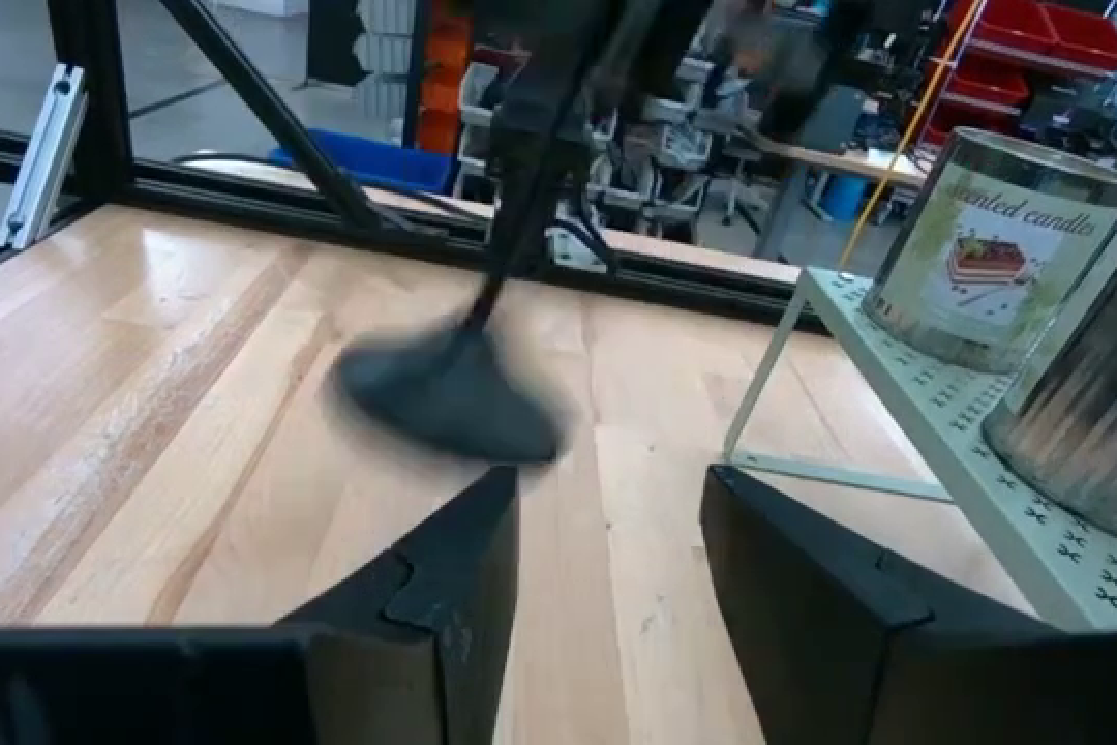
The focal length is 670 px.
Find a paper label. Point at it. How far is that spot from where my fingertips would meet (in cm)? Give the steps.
Where the fingertips would meet: at (608, 489), depth ≈ 10.9 cm
Paper label: at (1002, 247), depth ≈ 26.8 cm
Ahead = object depth − fingertip depth = 26.8 − 10.9 = 15.9 cm
Right of the fingertips ≈ 17.7 cm
Down from the fingertips ≈ -7.1 cm
Distance = √(ahead² + right² + down²) = √(15.9² + 17.7² + (-7.1)²) = 24.8 cm
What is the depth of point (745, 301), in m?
0.625
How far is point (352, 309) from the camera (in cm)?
50.2
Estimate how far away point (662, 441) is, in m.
0.437
